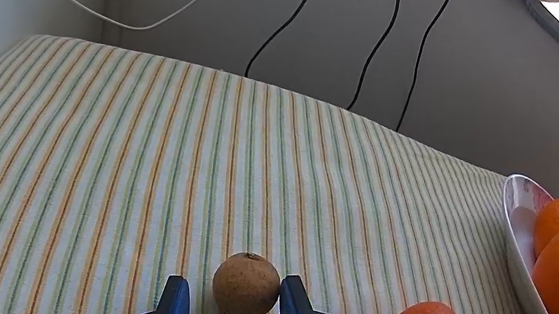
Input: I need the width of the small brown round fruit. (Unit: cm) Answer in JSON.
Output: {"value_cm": 2.4}
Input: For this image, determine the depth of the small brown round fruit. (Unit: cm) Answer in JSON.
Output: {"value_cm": 11.6}
